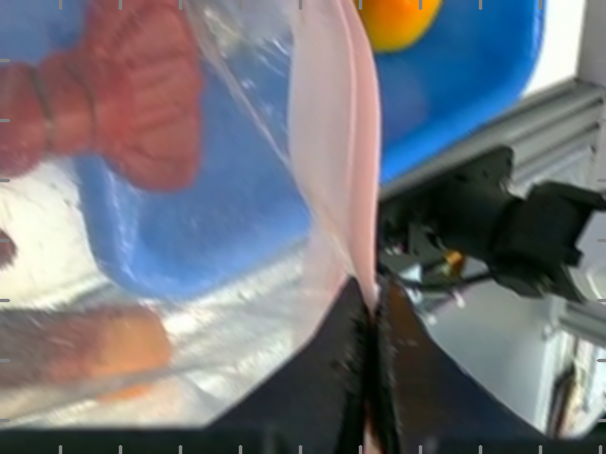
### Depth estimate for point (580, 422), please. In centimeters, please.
117.0 centimetres

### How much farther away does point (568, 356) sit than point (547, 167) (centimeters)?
21.1 centimetres

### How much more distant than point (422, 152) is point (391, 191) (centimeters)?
19.9 centimetres

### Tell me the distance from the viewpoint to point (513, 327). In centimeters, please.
87.5 centimetres

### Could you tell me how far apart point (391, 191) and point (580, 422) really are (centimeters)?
72.6 centimetres

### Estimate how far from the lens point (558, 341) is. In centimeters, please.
98.9 centimetres

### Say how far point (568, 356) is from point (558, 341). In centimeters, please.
5.7 centimetres

